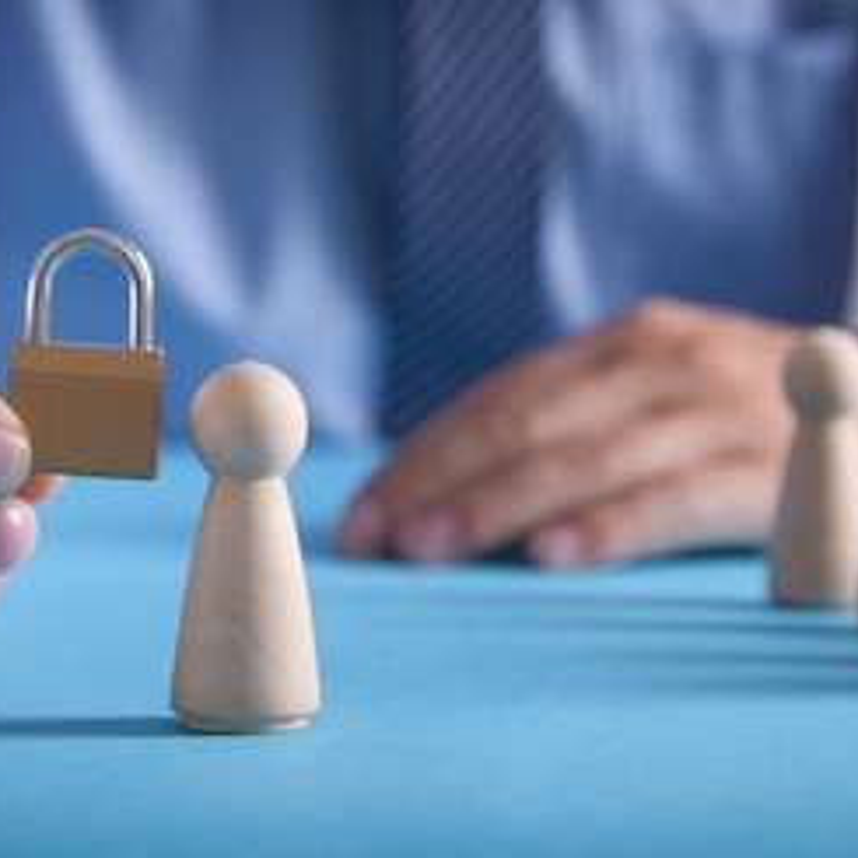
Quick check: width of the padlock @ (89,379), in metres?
0.029 m
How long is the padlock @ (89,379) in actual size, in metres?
0.047 m
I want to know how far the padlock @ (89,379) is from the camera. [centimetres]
67.4 cm
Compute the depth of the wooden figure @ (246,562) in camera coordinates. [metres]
0.694 m
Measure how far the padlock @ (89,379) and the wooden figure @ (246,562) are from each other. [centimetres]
5.0 cm
